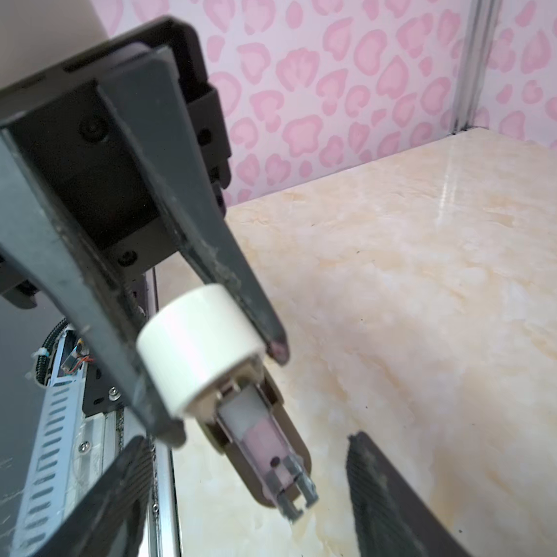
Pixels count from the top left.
- Euclidean distance to the cream stapler at column 202, row 346 from fingertips: 0.052 metres.
